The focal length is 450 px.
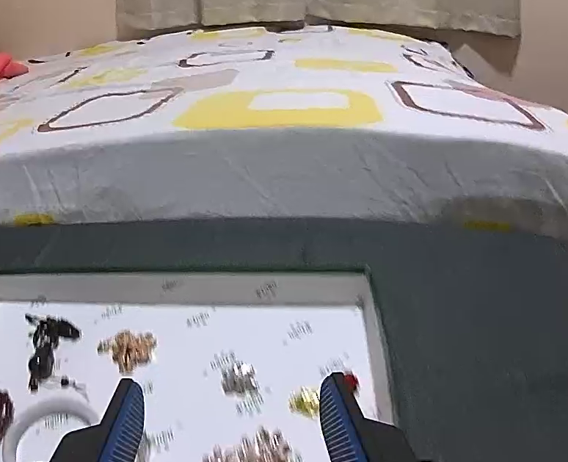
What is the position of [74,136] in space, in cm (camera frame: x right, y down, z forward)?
(-28.3, -13.5, 56.2)

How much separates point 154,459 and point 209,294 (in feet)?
0.46

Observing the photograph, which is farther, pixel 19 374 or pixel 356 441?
pixel 19 374

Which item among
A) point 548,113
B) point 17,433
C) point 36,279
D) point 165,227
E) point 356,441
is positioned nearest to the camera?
point 356,441

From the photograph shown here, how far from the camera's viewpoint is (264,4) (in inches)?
64.33

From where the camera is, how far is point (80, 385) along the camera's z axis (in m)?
0.27

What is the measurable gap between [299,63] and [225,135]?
0.49 metres

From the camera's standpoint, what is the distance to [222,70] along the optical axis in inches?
35.01

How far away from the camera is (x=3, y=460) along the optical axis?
0.21m

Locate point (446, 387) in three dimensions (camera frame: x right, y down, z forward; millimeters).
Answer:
(109, 99, 269)

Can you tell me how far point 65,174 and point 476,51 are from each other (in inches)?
69.22

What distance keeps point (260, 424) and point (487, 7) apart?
6.151 ft

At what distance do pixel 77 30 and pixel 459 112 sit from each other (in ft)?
6.13

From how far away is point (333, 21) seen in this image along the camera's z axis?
1676 mm

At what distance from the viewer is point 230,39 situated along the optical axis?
1457mm

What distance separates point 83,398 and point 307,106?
44.1 centimetres

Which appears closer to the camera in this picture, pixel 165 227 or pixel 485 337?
pixel 485 337

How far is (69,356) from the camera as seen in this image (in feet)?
0.96

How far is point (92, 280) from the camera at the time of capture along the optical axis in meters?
0.34

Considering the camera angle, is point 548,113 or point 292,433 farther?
point 548,113

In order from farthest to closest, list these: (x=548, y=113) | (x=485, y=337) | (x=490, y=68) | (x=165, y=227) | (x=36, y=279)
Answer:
(x=490, y=68) → (x=548, y=113) → (x=165, y=227) → (x=36, y=279) → (x=485, y=337)

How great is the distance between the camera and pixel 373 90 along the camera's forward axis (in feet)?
2.17

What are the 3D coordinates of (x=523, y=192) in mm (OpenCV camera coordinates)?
(280, -51, 471)
